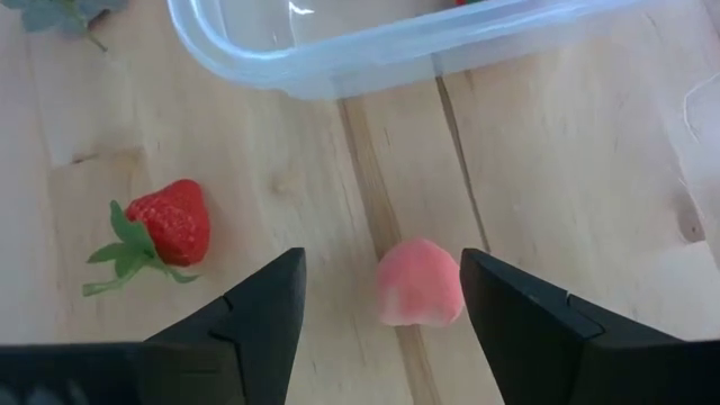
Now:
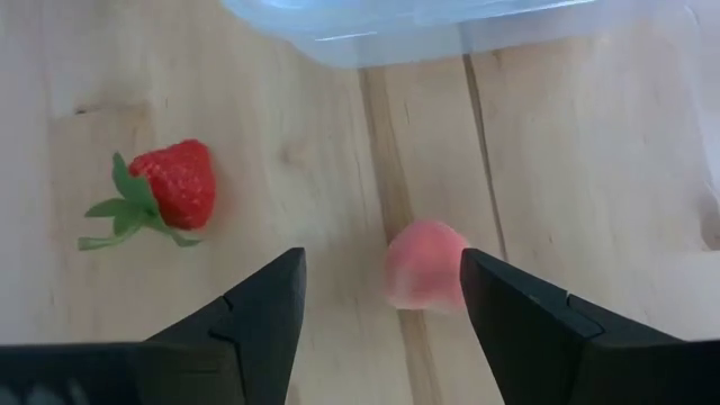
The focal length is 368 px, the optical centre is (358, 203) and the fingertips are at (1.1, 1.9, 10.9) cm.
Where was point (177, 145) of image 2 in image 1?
[170, 186]
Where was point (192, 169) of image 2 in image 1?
[185, 209]
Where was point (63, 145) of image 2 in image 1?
[62, 195]
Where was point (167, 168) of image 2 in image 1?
[161, 210]
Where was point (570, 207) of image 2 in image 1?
[551, 213]
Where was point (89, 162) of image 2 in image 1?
[88, 209]
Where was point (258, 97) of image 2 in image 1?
[244, 133]
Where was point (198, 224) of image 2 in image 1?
[195, 260]
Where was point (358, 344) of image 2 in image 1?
[358, 362]
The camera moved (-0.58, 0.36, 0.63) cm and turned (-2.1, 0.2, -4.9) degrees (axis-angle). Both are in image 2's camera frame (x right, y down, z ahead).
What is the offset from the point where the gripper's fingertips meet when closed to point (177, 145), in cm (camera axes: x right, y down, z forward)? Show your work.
Same point in image 1: (170, 186)
Lens distortion: small
Without the rotation = (170, 186) rotated by (2.1, -0.2, 4.9) degrees = (171, 156)
Disparity in y = 156 - 145 = 11 px
Pixels from centre = 156 - 203 = -47 px
Depth = (focal length * move down - pixels from centre * move ahead) / disparity = (368 * 0.36 - (-47) * 0.63) / 11 = (132.48 - (-29.61)) / 11 = 162.09 / 11 = 14.7 cm
Right of the camera = (x - centre x) * depth / focal length = (177 - 358) * 14.7 / 368 = -7.2 cm
Down from the camera = (y - centre y) * depth / focal length = (145 - 203) * 14.7 / 368 = -2.3 cm
Offset = (right, down, depth) - fingertips = (-7.2, -2.3, 14.7) - (1.1, 1.9, 10.9) = (-8.3, -4.2, 3.8) cm
Between the fingers? no
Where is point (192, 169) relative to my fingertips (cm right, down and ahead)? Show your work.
Same point in image 1: (185, 209)
Lens distortion: small, but there's too little parallax to triangulate reliably
Depth ≈ 13.3 cm
Right of the camera = (x - centre x) * depth / focal length = (192 - 358) * 13.3 / 368 = -6.0 cm
Down from the camera = (y - centre y) * depth / focal length = (169 - 203) * 13.3 / 368 = -1.2 cm
Offset = (right, down, depth) - fingertips = (-6.0, -1.2, 13.3) - (1.1, 1.9, 10.9) = (-7.1, -3.1, 2.4) cm
Between the fingers? no
